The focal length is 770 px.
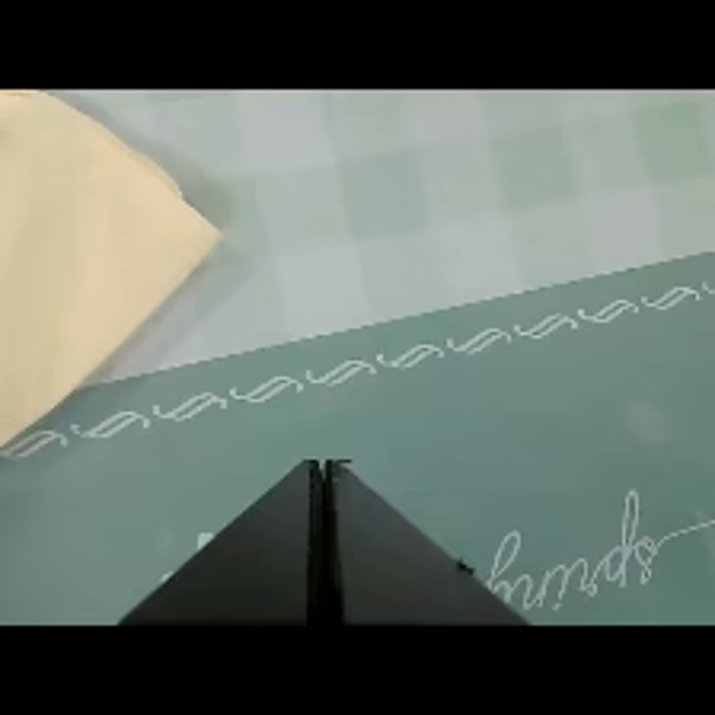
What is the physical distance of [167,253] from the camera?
333mm

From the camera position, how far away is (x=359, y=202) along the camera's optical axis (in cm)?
35.3

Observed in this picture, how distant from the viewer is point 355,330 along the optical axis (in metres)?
0.349

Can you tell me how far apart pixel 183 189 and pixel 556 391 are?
197mm

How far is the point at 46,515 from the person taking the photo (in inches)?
12.51

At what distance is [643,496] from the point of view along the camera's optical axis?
1.216 ft

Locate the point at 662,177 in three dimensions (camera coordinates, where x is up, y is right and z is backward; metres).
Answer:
(0.097, 0.165, -0.386)

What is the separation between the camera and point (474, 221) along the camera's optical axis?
1.195 feet

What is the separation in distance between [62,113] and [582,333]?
0.257 meters

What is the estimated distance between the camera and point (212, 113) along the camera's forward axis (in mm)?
343

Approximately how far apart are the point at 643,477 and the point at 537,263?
116 mm

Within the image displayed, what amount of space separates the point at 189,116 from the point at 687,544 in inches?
12.20

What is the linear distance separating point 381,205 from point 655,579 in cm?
22.2

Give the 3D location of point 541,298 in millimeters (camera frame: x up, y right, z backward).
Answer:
(34, 100, -368)

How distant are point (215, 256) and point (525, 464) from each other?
6.77 inches

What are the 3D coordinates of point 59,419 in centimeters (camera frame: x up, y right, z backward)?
(-2.1, -11.5, -32.1)

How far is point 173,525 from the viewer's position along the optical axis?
32.7 centimetres

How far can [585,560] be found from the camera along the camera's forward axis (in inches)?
14.27
